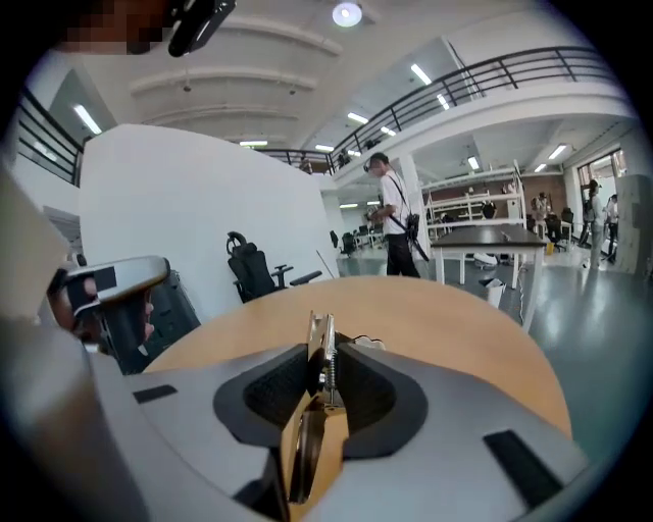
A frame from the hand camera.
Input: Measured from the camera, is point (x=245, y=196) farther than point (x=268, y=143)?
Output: No
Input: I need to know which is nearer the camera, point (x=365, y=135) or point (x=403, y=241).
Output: Point (x=403, y=241) is nearer the lens.
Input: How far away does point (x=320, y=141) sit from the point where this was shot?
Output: 19.9 ft or so.
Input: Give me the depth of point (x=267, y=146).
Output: About 19.1 ft from the camera.
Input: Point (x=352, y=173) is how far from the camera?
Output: Point (x=352, y=173) sits about 13.8 ft away.
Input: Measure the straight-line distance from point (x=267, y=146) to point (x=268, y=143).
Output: About 0.5 ft, straight-line.
